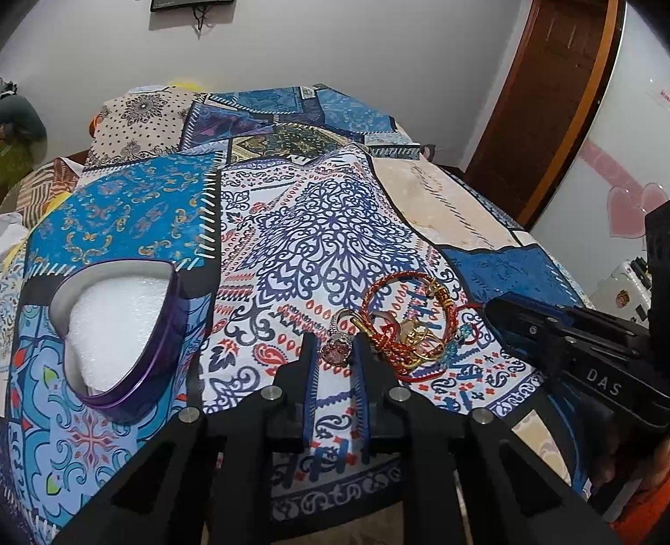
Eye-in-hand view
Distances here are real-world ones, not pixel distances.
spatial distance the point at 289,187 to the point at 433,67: 68.3 in
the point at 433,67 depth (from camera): 49.9 in
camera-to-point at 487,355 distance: 5.1 in
